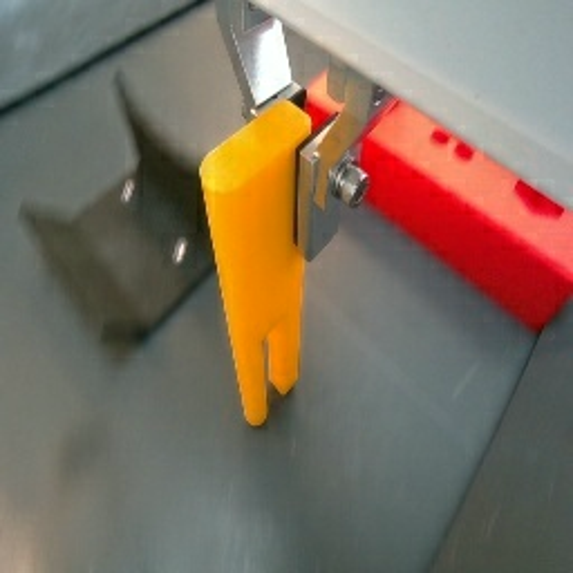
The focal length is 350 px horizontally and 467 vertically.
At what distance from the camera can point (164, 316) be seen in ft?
0.85

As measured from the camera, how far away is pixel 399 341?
0.25 meters

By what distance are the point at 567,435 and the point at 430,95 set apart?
0.20 m

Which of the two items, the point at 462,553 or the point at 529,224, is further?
the point at 529,224

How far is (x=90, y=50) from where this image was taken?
1.353 ft

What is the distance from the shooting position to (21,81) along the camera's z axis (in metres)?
0.38

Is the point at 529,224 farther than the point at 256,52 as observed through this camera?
Yes

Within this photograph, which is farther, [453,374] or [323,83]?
[323,83]

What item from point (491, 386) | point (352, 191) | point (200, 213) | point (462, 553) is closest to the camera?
point (352, 191)

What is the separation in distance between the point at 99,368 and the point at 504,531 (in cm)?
25.7

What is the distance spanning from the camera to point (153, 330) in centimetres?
25.9

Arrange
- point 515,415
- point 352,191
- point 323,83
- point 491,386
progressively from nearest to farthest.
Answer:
point 352,191, point 515,415, point 491,386, point 323,83

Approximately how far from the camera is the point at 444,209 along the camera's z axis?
0.854ft

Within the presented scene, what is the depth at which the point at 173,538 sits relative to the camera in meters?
0.20

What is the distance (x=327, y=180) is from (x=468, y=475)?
0.18 m

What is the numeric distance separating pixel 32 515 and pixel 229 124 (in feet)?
0.97

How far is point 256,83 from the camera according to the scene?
126 mm

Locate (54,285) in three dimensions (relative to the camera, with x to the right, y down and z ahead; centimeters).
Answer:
(-18.0, -0.1, 27.8)

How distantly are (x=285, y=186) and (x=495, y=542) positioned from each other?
17.1cm

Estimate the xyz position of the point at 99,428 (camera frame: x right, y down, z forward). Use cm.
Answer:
(-11.8, 7.0, 22.7)

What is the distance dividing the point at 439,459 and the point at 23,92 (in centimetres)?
48.0

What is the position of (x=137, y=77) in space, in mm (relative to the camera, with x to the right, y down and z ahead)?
(-167, -184, 406)

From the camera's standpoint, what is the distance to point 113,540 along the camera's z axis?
199mm
